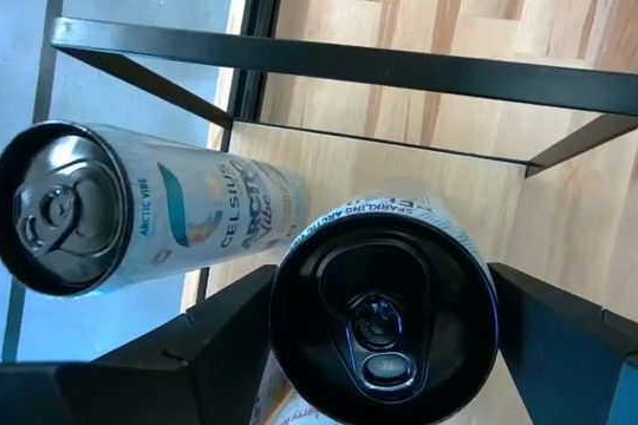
Relative to the camera, the grey canned beverage at x=127, y=207 sits at a depth of 10.8 cm.
Relative to the camera, the can at x=384, y=305 sits at a depth of 8.7 cm.
The TCP must translate sideways to align with the grey canned beverage at x=127, y=207, by 7.3 cm left.
To aim directly at the grey canned beverage at x=127, y=207, the end effector must shift, in its own camera frame, up.
